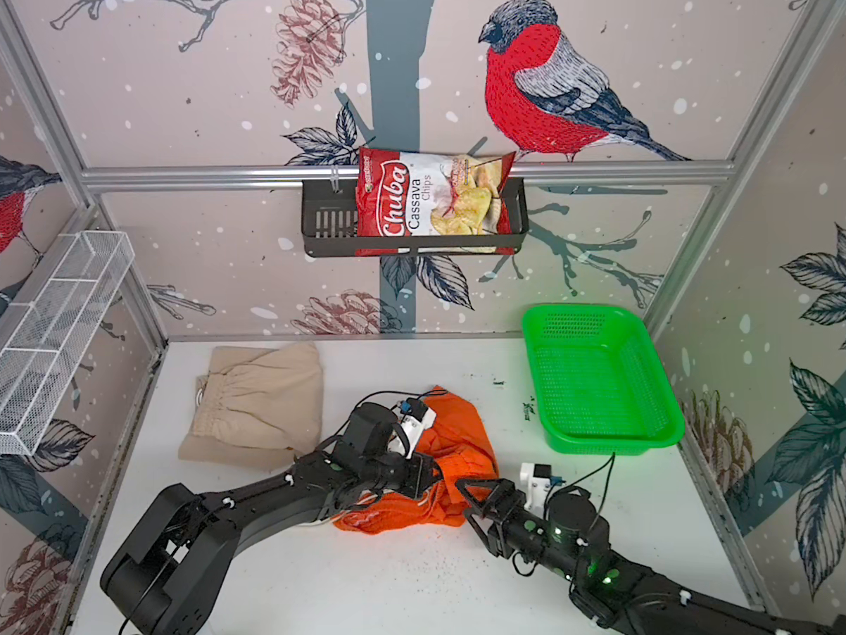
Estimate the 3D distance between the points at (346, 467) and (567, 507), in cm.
29.0
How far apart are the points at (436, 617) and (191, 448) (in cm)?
56.3
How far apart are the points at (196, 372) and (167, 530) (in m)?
0.76
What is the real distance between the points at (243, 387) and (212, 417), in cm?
10.4
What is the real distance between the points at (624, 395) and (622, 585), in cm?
59.6
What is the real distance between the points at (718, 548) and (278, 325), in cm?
101.5
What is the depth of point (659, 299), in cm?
117.5
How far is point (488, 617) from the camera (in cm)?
83.5
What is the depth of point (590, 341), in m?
1.18
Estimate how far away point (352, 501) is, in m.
0.69
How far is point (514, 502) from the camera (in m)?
0.72
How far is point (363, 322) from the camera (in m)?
1.25
